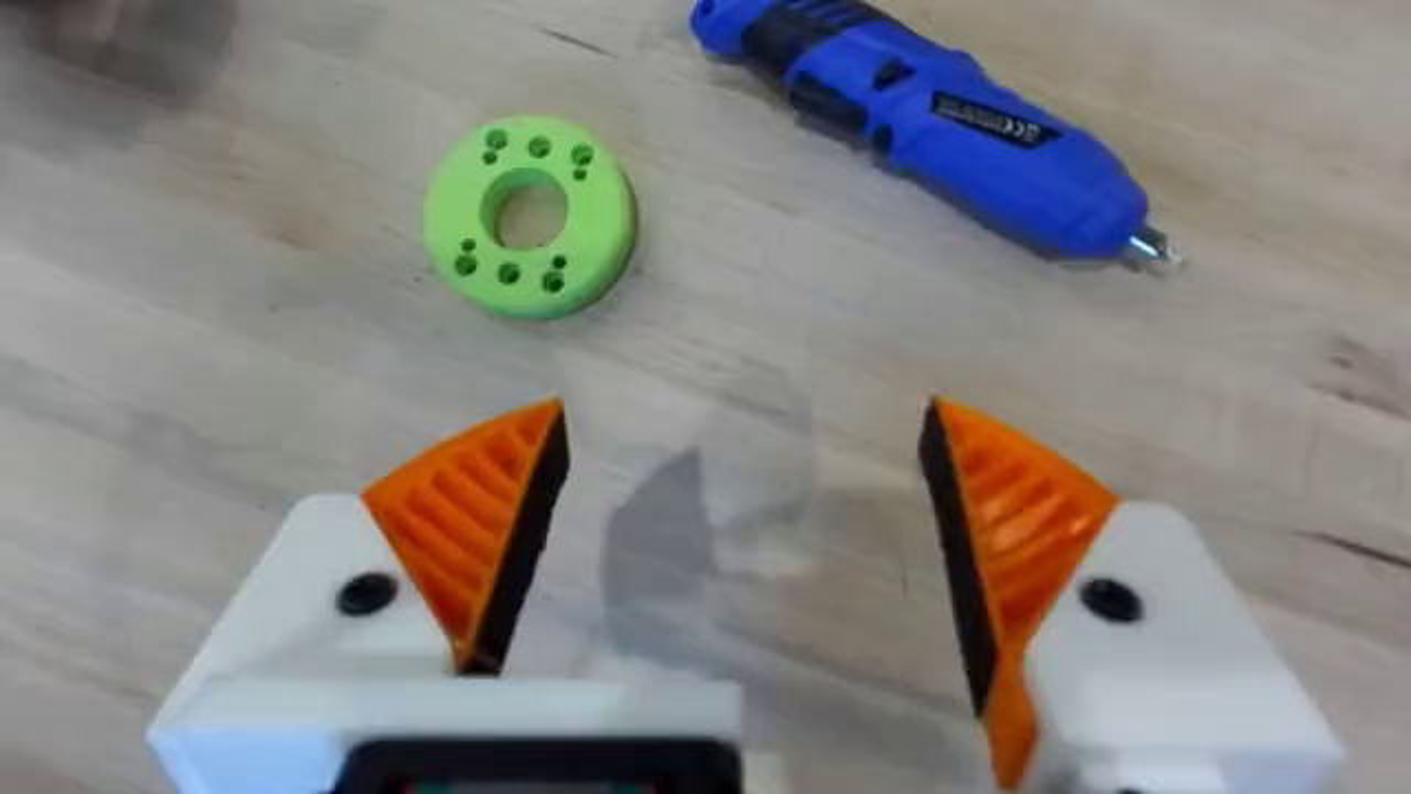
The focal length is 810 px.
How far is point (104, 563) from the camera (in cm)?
35.6
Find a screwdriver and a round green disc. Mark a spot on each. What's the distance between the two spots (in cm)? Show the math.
Screwdriver: at (898, 91), depth: about 32.5 cm
Round green disc: at (532, 283), depth: about 34.1 cm
Gap across the image: about 16.9 cm
Depth gap = 34.1 - 32.5 = 1.6 cm
Total distance = sqrt(gap across the image^2 + depth gap^2) = sqrt(16.9^2 + 1.6^2) = 17.0 cm
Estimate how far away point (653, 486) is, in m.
0.347
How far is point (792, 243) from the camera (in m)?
0.358
